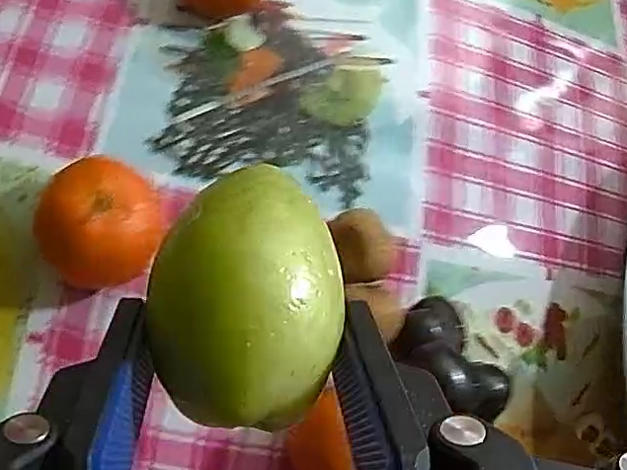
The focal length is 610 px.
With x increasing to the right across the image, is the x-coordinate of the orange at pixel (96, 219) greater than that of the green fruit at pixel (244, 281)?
No.
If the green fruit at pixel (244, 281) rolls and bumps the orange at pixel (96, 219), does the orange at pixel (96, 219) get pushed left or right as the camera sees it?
Left.
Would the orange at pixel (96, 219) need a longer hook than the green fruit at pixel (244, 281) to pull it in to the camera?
Yes.
